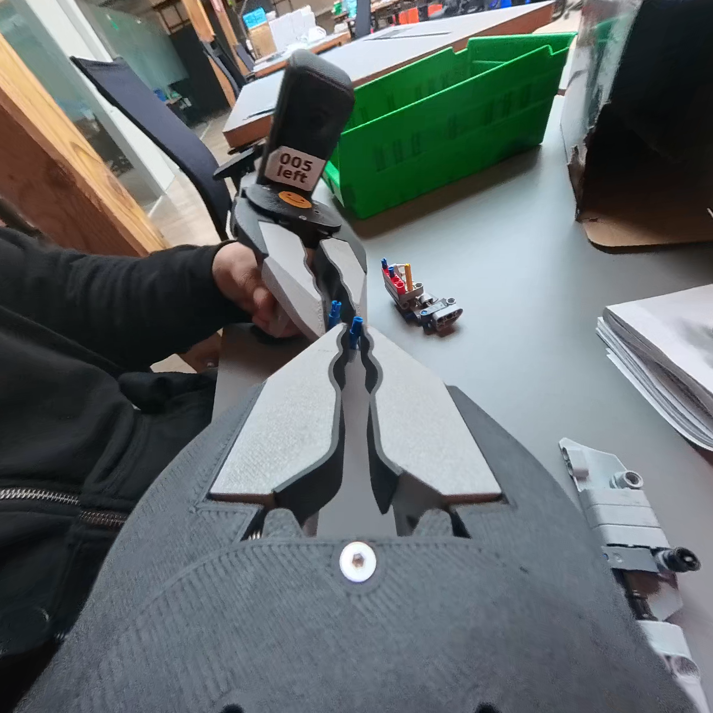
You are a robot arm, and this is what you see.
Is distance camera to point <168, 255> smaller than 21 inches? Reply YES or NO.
YES

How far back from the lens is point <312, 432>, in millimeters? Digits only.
79

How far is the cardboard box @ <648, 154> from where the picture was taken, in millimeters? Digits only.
314

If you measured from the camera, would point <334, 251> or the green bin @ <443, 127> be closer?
point <334, 251>

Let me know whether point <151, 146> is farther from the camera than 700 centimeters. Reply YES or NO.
NO

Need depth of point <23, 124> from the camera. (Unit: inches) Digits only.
24.4

